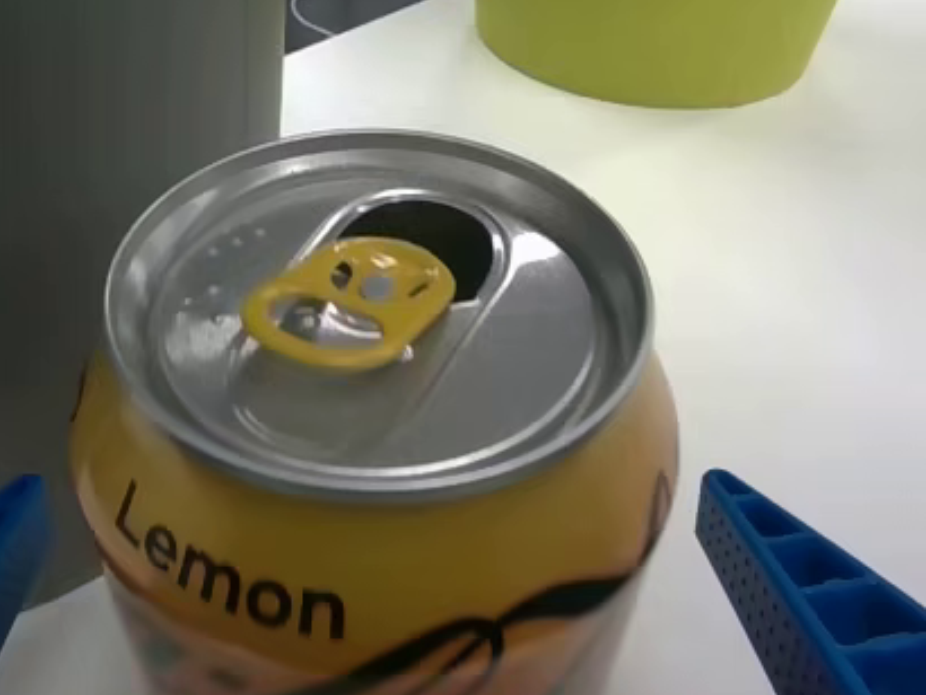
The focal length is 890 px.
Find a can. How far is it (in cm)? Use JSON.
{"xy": [373, 504], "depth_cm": 7.1}
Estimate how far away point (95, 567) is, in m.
0.20
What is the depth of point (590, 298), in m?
0.09
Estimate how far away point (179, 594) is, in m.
0.08
